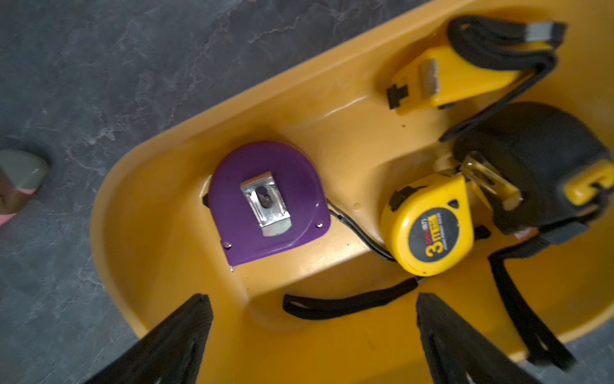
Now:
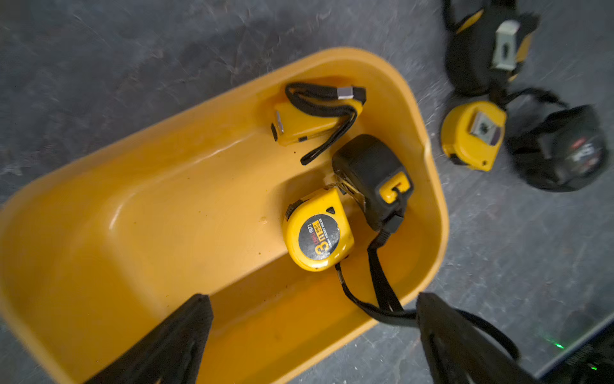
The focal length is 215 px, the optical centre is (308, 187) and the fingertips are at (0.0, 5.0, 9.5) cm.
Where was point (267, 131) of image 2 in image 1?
[380, 96]
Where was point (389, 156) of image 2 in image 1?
[584, 135]
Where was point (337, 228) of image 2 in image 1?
[457, 227]
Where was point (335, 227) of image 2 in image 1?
[455, 225]
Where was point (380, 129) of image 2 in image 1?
[558, 93]
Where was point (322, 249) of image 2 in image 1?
[435, 251]
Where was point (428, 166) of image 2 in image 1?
out of view
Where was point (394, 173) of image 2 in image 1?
[593, 161]
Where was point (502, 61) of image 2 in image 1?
out of view
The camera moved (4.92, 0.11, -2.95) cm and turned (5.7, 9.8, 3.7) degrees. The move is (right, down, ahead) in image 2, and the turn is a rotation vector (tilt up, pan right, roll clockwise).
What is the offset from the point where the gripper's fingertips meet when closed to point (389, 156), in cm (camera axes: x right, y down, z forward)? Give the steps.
In image 1: (584, 135)
Lens distortion: small
Without the rotation = (584, 135) rotated by (-5.7, -9.8, -3.7) degrees = (497, 151)
Shift in x = 497 − 389 = 108 px
Pixels from centre = 497 − 308 = 189 px
Depth = (focal length × move right − pixels from centre × move ahead) ÷ shift = (215 × 4.92 − 189 × (-2.95)) ÷ 108 = (1057.8 − (-557.55)) ÷ 108 = 1615.35 ÷ 108 = 15.0 cm
Right of the camera ≈ 5.7 cm
Down from the camera ≈ -2.0 cm
From the fingertips = (right, down, depth) − fingertips = (5.7, -2.0, 15.0) − (0.0, 5.0, 9.5) = (5.7, -7.0, 5.5) cm
Would closing now pinch that exact spot? no
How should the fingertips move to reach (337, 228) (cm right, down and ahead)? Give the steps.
In image 1: (457, 227)
Lens distortion: small
Without the rotation = (457, 227) rotated by (-5.7, -9.8, -3.7) degrees = (413, 237)
Shift in x = 413 − 337 = 76 px
Pixels from centre = 413 − 308 = 105 px
Depth = (focal length × move right − pixels from centre × move ahead) ÷ shift = (215 × 4.92 − 105 × (-2.95)) ÷ 76 = (1057.8 − (-309.75)) ÷ 76 = 1367.55 ÷ 76 = 18.0 cm
Right of the camera = (x − centre x) × depth ÷ focal length = (337 − 308) × 18.0 ÷ 215 = 2.4 cm
Down from the camera = (y − centre y) × depth ÷ focal length = (228 − 187) × 18.0 ÷ 215 = 3.4 cm
From the fingertips = (right, down, depth) − fingertips = (2.4, 3.4, 18.0) − (0.0, 5.0, 9.5) = (2.4, -1.6, 8.5) cm
Would closing now pinch that exact spot? no
